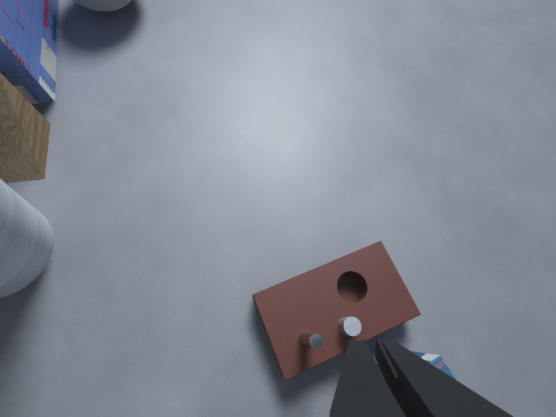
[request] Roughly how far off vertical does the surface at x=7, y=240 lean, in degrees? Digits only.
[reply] 8
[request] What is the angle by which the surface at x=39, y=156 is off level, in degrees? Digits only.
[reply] 90
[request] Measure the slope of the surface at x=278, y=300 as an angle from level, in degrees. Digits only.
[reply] 0
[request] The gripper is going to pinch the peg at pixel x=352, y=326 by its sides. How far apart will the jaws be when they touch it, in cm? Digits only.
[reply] 1
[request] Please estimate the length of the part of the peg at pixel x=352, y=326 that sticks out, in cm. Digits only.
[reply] 1
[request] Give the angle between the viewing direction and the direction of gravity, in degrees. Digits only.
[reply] 22
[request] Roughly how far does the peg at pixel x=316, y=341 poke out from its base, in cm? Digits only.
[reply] 3
